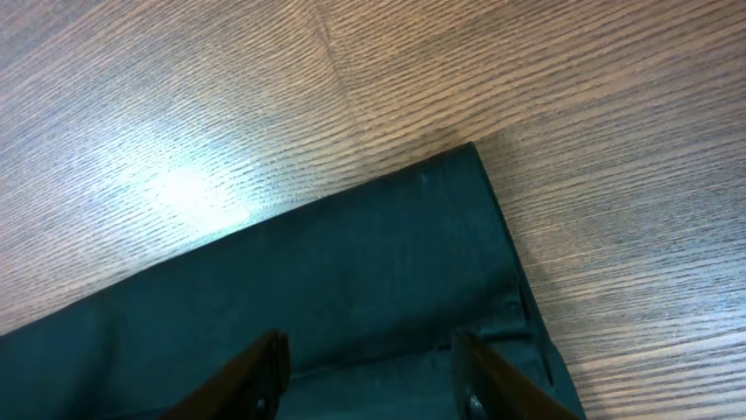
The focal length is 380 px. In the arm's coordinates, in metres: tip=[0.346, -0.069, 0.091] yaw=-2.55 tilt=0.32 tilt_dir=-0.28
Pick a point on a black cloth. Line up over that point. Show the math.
Black cloth: at (379, 268)
Where the gripper would land: (411, 245)
Offset right in the picture ≈ -0.017 m
Offset up in the picture ≈ -0.014 m
Picture right, in the arm's axes = (cos(yaw), sin(yaw)) = (cos(-2.55), sin(-2.55)) = (-0.830, -0.558)
Picture up, in the arm's axes = (-sin(yaw), cos(yaw)) = (0.558, -0.830)
Move = offset right * picture right + offset up * picture up = -0.017 * (-0.830, -0.558) + (-0.014) * (0.558, -0.830) = (0.006, 0.021) m
Target = tip + move = (0.346, -0.069) + (0.006, 0.021) = (0.352, -0.048) m
Distance to move = sqrt(0.006^2 + 0.021^2) = 0.022 m
Lined up already (within 0.02 m)? 0.022 >= 0.02, so no
